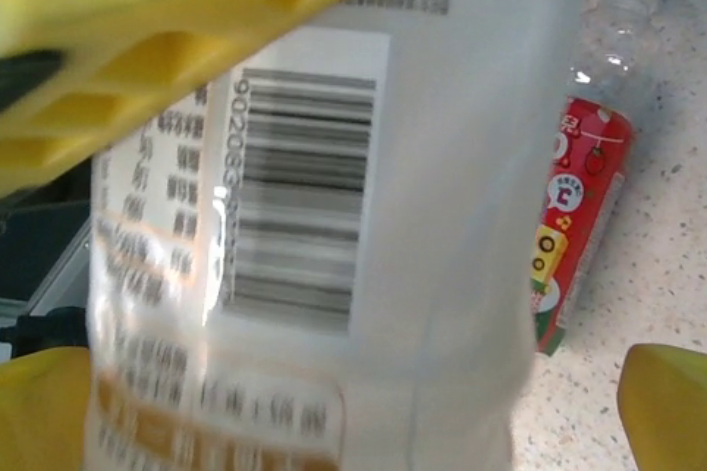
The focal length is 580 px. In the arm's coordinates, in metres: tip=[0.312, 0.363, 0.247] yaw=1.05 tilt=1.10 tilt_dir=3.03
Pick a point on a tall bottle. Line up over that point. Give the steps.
Tall bottle: at (609, 75)
Spot straight below the gripper: (358, 376)
Offset right in the picture ≈ 0.012 m
Offset up in the picture ≈ 0.187 m
Picture right, in the arm's axes = (cos(yaw), sin(yaw)) = (cos(1.05), sin(1.05)) = (0.498, 0.867)
Picture up, in the arm's axes = (-sin(yaw), cos(yaw)) = (-0.867, 0.498)
Move = offset right · picture right + offset up · picture up = 0.012 · (0.498, 0.867) + 0.187 · (-0.867, 0.498) = (-0.156, 0.104) m
Goal = tip + move = (0.312, 0.363) + (-0.156, 0.104) = (0.156, 0.467) m
Distance to move = √((-0.156)² + 0.104²) = 0.187 m
Lined up before moving (within 0.02 m)? 0.187 ≥ 0.02, so no
